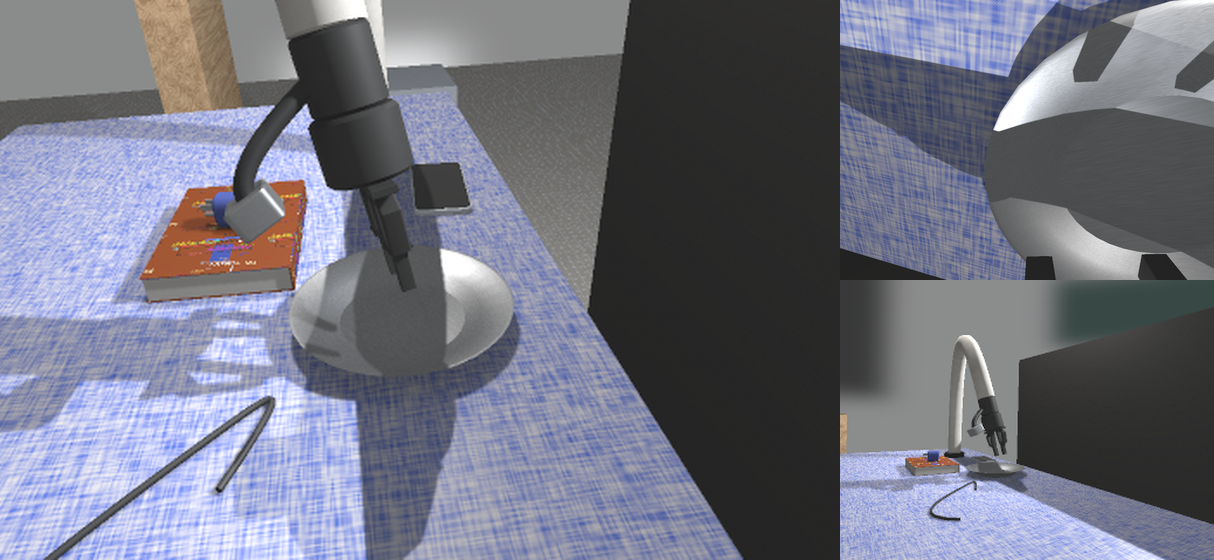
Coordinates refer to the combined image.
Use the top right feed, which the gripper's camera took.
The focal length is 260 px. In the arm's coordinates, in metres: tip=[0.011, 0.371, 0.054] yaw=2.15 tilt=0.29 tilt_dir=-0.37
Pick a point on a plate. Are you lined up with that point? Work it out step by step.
Plate: at (1113, 148)
Where the gripper would land: (1094, 172)
Error right in the image ≈ 0.009 m
Error up in the image ≈ 0.018 m
Image right, in the arm's axes = (cos(yaw), sin(yaw)) = (cos(2.15), sin(2.15)) = (-0.547, 0.837)
Image up, in the arm's axes = (-sin(yaw), cos(yaw)) = (-0.837, -0.547)
Move = error right · image right + error up · image up = 0.009 · (-0.547, 0.837) + 0.018 · (-0.837, -0.547) = (-0.020, -0.002) m
Target = tip + move = (0.011, 0.371) + (-0.020, -0.002) = (-0.009, 0.369) m
Distance to move = √((-0.020)² + (-0.002)²) = 0.02010 m
Lined up (within 0.02 m)? 0.02010 ≥ 0.02, so no
